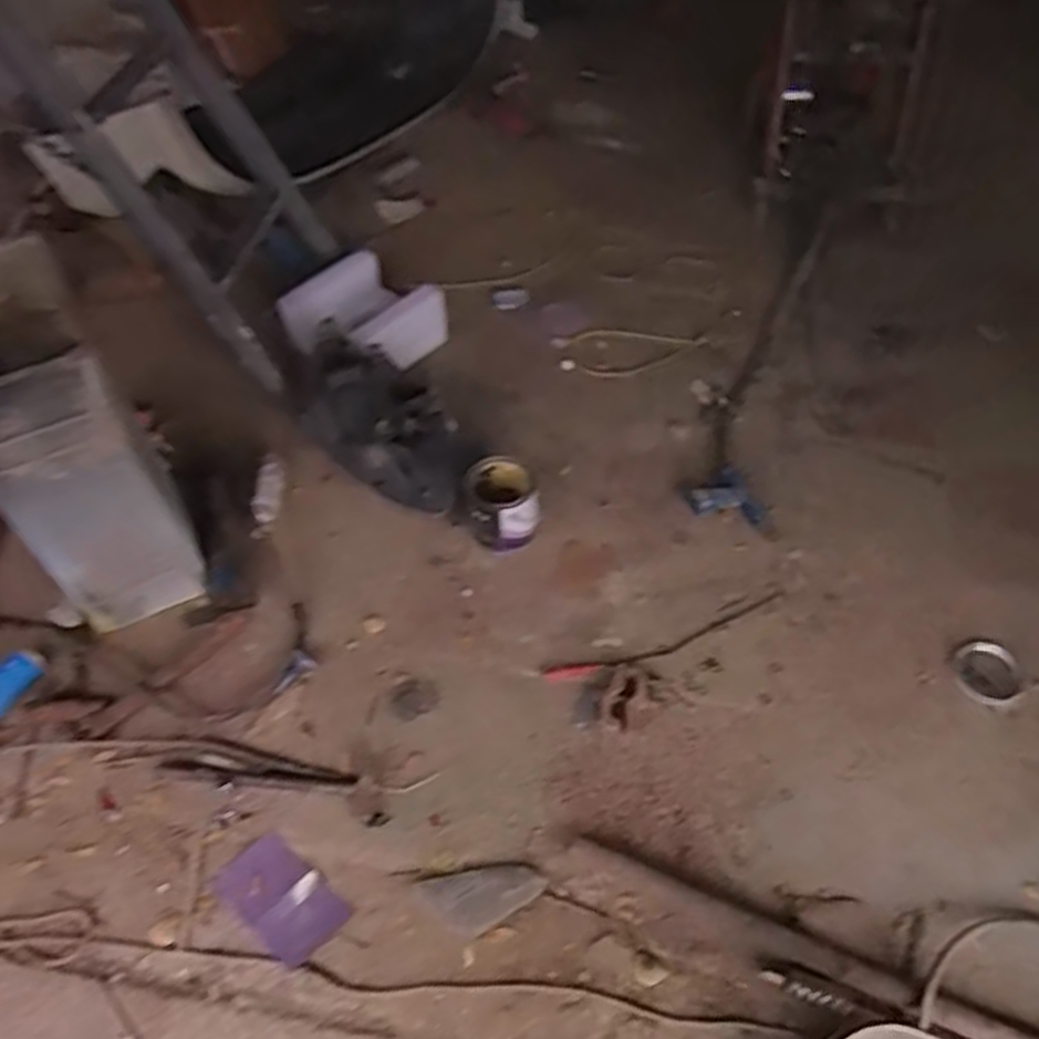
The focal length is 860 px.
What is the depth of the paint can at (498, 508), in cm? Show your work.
Edge pixels: (502, 455), (502, 551)
Physical size ≈ 21.1 cm
Size in pixels = 551 − 455 = 96 px
Distance = focal length × physical size / size in pixels = 860 × 21.1 / 96 = 189.0 cm
